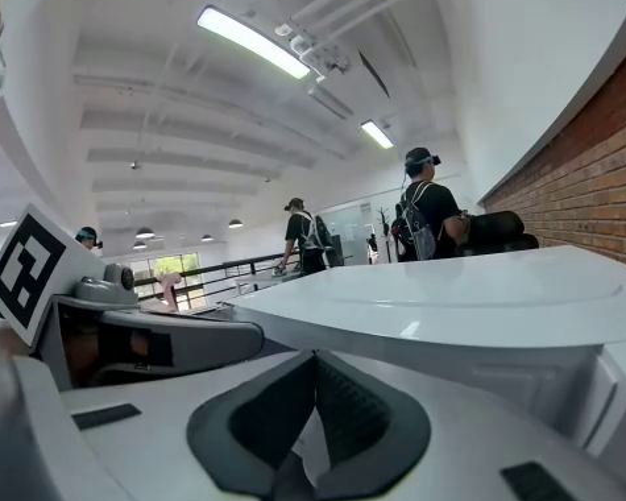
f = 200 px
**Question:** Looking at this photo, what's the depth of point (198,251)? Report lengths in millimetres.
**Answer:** It's about 5104 millimetres away.

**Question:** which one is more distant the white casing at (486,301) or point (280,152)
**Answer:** Point (280,152), by depth.

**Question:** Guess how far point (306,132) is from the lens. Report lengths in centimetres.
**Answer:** Approximately 359.7 centimetres.

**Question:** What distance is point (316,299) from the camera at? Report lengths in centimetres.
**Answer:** Point (316,299) sits about 19.7 centimetres away.

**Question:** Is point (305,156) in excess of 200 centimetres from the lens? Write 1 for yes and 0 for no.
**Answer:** 1

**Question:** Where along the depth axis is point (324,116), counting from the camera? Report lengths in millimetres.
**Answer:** 3256 millimetres or so.

